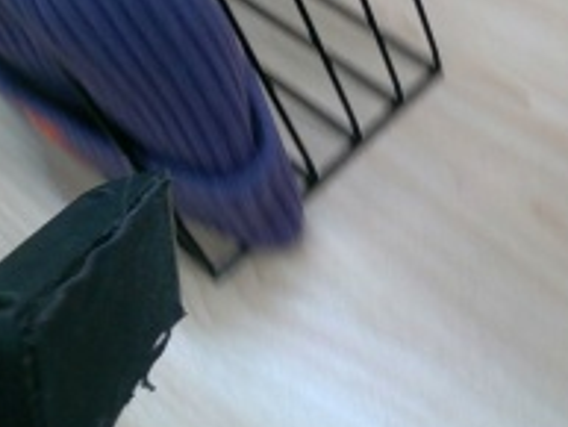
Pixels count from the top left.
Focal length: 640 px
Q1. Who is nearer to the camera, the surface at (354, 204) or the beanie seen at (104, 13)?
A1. beanie seen at (104, 13)

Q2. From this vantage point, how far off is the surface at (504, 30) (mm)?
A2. 337

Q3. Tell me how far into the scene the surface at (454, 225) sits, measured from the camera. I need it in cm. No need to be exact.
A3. 28

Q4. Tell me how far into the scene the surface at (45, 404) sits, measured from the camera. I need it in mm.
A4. 68

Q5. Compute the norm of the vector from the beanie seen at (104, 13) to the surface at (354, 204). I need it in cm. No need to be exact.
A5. 14

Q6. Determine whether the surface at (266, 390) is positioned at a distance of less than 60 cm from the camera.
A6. Yep

